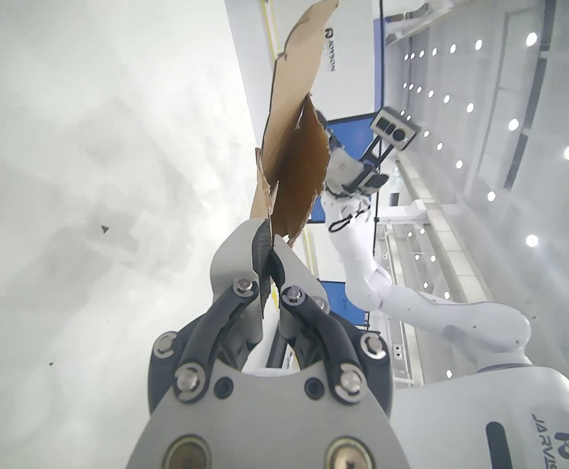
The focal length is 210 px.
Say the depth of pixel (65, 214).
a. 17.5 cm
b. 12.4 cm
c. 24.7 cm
a.

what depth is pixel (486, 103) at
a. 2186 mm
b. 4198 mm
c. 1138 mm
b.

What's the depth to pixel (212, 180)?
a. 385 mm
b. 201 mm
a.

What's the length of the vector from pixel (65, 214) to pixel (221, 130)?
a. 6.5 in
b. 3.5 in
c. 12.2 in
c.

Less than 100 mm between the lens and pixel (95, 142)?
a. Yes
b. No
b.

